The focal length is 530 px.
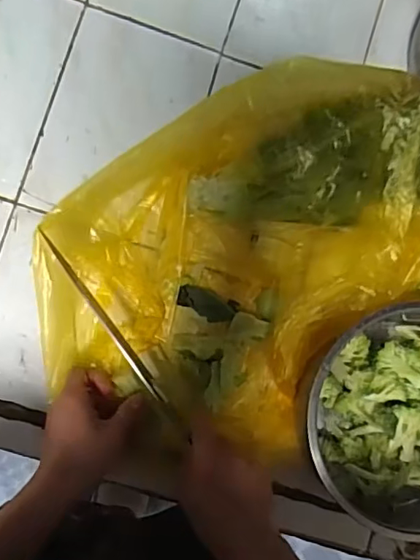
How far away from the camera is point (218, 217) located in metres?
0.542

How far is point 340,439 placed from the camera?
522 millimetres

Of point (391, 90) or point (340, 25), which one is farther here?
point (340, 25)

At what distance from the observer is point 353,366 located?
1.725 ft

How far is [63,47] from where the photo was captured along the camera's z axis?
57.2 centimetres

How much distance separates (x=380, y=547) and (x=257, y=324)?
0.871 ft

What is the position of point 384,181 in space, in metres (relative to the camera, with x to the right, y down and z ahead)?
(0.147, -0.080, 0.478)

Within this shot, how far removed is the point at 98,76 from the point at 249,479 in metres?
0.427

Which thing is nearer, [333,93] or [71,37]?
[333,93]

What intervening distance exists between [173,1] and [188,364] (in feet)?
1.259

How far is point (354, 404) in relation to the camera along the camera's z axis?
1.701ft

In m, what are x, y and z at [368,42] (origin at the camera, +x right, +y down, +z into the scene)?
(0.168, -0.249, 0.626)

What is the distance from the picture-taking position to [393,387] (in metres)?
0.521

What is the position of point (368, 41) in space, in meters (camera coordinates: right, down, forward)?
(0.168, -0.251, 0.627)

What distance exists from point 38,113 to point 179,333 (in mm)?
265

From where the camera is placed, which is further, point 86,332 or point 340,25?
point 340,25

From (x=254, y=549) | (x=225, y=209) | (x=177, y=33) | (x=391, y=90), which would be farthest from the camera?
(x=177, y=33)

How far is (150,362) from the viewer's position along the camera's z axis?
509mm

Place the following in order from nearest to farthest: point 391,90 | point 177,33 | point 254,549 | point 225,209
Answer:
1. point 254,549
2. point 391,90
3. point 225,209
4. point 177,33

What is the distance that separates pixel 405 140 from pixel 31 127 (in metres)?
0.353

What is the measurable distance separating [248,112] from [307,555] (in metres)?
1.056

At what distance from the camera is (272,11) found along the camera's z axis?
2.023ft

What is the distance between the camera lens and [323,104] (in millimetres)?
499
